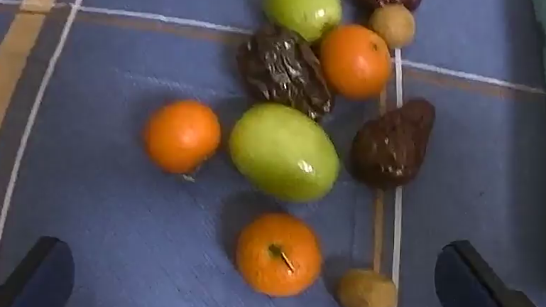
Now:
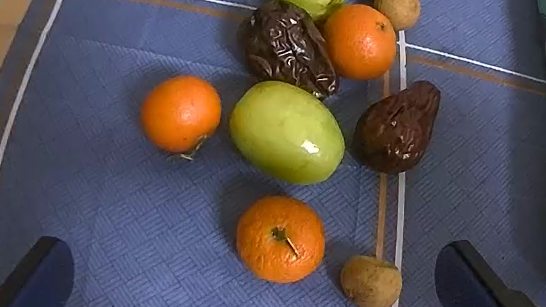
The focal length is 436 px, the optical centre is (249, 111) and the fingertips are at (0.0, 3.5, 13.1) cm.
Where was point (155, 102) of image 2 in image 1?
[158, 126]
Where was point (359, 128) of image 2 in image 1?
[354, 146]
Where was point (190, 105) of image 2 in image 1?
[191, 128]
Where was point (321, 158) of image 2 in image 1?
[316, 176]
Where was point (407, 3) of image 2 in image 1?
[401, 21]
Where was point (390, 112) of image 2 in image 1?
[384, 130]
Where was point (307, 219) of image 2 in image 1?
[303, 235]
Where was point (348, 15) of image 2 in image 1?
[342, 37]
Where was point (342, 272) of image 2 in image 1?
[339, 285]
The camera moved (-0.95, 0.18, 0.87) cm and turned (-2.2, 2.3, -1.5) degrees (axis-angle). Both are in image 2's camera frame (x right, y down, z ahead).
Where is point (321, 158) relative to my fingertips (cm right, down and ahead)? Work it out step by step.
Match in image 1: (316, 176)
Lens distortion: small
Without the rotation = (316, 176) rotated by (2.2, -2.3, 1.5) degrees = (296, 160)
Parallax in x = 296 − 321 = -25 px
Pixels from centre = 296 − 249 = 47 px
Depth = (focal length × move right − pixels from centre × move ahead) / parallax = (436 × (-0.95) − 47 × 0.87) / (-25) = (-414.2 − 40.89) / (-25) = -455.09 / (-25) = 18.2 cm
Right of the camera = (x − centre x) × depth / focal length = (321 − 249) × 18.2 / 436 = 3.0 cm
Down from the camera = (y − centre y) × depth / focal length = (158 − 111) × 18.2 / 436 = 2.0 cm
From the fingertips = (right, down, depth) − fingertips = (3.0, 2.0, 18.2) − (0.0, 3.5, 13.1) = (3.0, -1.5, 5.1) cm
Between the fingers? no
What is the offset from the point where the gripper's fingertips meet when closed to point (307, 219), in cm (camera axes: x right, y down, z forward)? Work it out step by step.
Match in image 1: (303, 235)
Lens distortion: small
Without the rotation = (303, 235) rotated by (2.2, -2.3, 1.5) degrees = (282, 218)
Parallax in x = 282 − 307 = -25 px
Pixels from centre = 282 − 249 = 33 px
Depth = (focal length × move right − pixels from centre × move ahead) / parallax = (436 × (-0.95) − 33 × 0.87) / (-25) = (-414.2 − 28.71) / (-25) = -442.91 / (-25) = 17.7 cm
Right of the camera = (x − centre x) × depth / focal length = (307 − 249) × 17.7 / 436 = 2.4 cm
Down from the camera = (y − centre y) × depth / focal length = (219 − 111) × 17.7 / 436 = 4.4 cm
From the fingertips = (right, down, depth) − fingertips = (2.4, 4.4, 17.7) − (0.0, 3.5, 13.1) = (2.4, 0.9, 4.6) cm
Between the fingers? no
